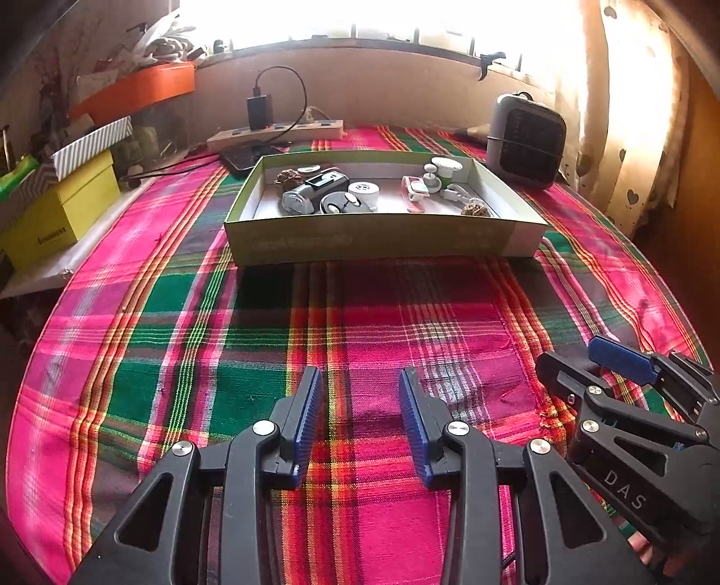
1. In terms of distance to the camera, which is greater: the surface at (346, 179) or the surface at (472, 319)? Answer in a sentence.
My answer is the surface at (346, 179).
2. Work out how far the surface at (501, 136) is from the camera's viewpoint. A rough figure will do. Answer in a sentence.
I'd estimate 11in.
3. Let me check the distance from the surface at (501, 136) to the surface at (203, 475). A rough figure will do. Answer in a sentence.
It comes to 17in.
